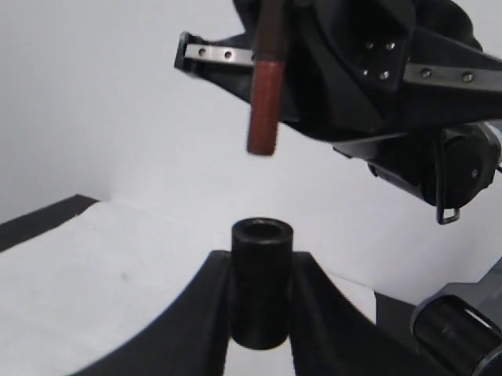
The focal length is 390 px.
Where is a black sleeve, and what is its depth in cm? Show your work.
Position in the image: (261, 274)
Edge pixels: (262, 218), (262, 349)
Apparent size = 349 - 218 = 131 px
Real size ≈ 3.5 cm
Distance = focal length × real size / apparent size = 390 × 3.5 / 131 = 10.4 cm
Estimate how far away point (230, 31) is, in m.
0.641
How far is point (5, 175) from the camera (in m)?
0.872
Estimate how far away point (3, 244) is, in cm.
62.3
